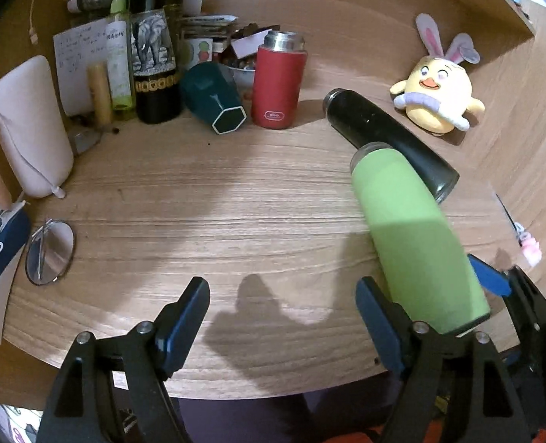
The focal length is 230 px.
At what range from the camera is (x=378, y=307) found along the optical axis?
84mm

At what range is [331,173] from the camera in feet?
0.82

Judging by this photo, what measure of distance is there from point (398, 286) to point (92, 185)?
29.8 cm

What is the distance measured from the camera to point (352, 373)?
0.12 meters

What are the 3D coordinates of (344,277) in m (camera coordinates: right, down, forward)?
(0.054, 0.043, 0.168)

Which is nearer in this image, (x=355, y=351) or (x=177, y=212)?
(x=355, y=351)

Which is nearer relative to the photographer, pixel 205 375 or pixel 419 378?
pixel 419 378

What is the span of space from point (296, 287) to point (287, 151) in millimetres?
165

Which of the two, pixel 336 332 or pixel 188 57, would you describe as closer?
pixel 336 332

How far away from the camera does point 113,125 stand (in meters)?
0.27

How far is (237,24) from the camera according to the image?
0.32m

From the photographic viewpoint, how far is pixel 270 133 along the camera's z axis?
0.939 feet

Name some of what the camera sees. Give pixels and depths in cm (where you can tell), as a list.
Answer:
- dark teal hexagonal cup (214,98): 23.5 cm
- black tumbler (389,136): 23.4 cm
- red flask (278,79): 23.6 cm
- yellow plush chick (439,92): 31.2 cm
- white pitcher (27,130)
- green cup (417,235): 13.5 cm

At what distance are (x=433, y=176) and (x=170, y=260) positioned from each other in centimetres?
25.4

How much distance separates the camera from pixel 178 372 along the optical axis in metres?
0.11

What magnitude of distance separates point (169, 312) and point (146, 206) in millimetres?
136

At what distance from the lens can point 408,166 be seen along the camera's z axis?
180 millimetres

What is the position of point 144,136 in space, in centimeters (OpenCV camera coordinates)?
(-16.9, -11.0, 25.6)
